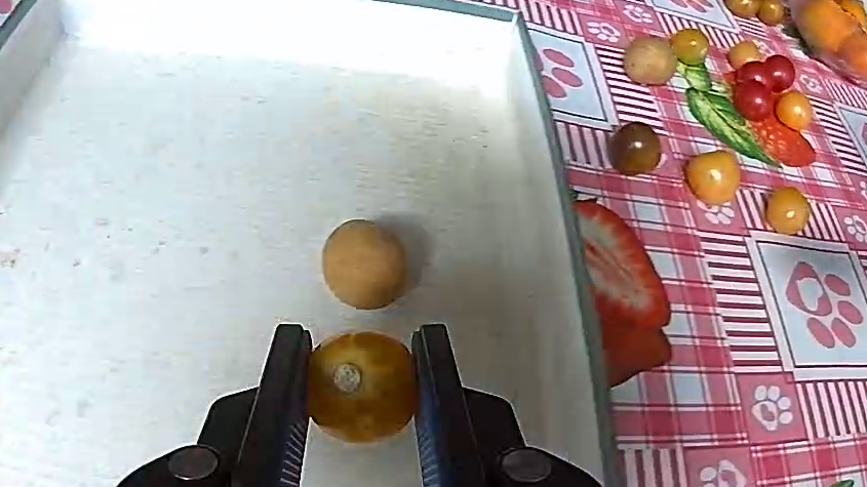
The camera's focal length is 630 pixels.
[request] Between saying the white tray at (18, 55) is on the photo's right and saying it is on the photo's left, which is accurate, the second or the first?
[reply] The second.
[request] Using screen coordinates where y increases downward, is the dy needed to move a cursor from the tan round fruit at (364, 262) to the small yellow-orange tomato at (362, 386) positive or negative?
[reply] Positive.
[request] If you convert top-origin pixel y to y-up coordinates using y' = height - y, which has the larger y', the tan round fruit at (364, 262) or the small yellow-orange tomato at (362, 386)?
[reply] The tan round fruit.
